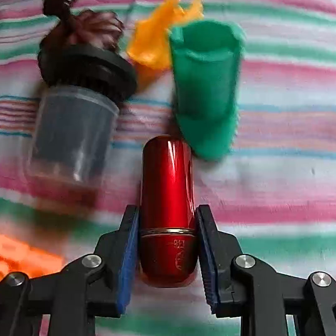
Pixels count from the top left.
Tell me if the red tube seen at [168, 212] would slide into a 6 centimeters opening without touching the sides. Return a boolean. True
